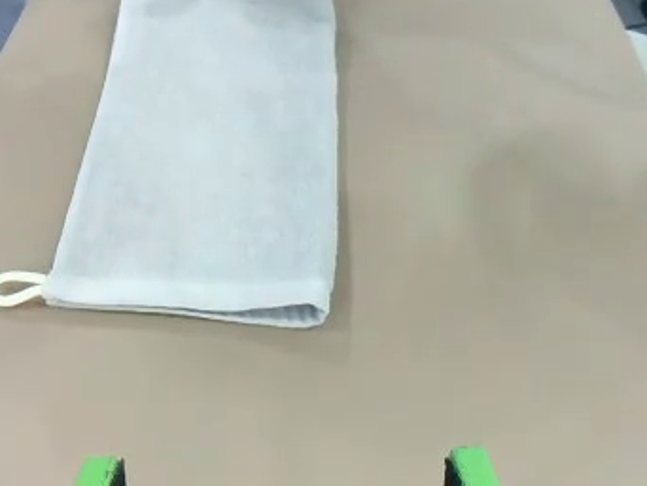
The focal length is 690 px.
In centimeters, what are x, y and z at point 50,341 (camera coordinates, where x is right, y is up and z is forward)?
(-16.0, -5.6, 37.6)

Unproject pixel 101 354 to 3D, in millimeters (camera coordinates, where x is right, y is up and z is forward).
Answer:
(-128, -63, 377)

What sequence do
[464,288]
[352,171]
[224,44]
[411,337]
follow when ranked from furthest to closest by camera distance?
[224,44] → [352,171] → [464,288] → [411,337]

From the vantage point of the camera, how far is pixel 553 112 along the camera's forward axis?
570 millimetres

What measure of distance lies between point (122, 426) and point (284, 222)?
0.172 m

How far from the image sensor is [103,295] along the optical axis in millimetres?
396

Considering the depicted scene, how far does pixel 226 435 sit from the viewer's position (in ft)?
1.181

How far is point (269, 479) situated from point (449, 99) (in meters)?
0.345

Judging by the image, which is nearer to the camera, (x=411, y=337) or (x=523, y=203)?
(x=411, y=337)

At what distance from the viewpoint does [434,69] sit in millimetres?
574

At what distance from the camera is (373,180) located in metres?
0.486

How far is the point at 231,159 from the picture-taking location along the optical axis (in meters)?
0.475

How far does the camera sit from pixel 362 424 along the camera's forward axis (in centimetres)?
37.7

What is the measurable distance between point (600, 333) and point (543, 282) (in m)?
0.053

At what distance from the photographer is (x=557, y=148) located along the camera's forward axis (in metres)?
0.542

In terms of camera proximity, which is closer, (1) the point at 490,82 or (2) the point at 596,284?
(2) the point at 596,284

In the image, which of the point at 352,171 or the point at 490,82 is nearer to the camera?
the point at 352,171

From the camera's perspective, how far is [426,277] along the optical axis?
445 mm

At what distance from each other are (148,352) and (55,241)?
103mm

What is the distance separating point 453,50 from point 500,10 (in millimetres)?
105

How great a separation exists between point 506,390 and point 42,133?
0.366 metres

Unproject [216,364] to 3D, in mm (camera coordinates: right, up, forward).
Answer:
(-61, -69, 385)

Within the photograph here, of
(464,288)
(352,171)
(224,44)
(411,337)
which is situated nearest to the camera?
(411,337)
